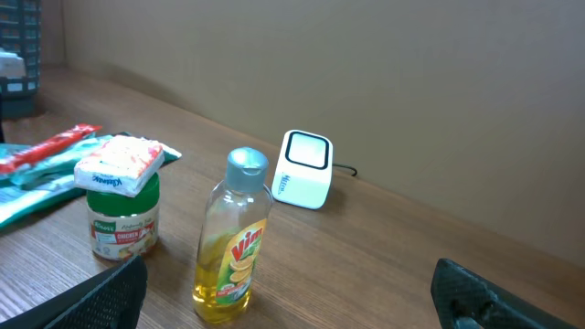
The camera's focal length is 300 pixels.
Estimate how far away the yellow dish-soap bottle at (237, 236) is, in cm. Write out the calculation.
Real size ≈ 4.8 cm
Opposite edges: (203, 228), (260, 242)
Apparent size = √((260 - 203)² + (242 - 228)²) = 59 px
Depth = focal length × real size / apparent size = 300 × 4.8 / 59 = 24.4 cm
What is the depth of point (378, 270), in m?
0.389
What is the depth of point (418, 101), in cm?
54.5
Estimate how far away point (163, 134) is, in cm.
60.5
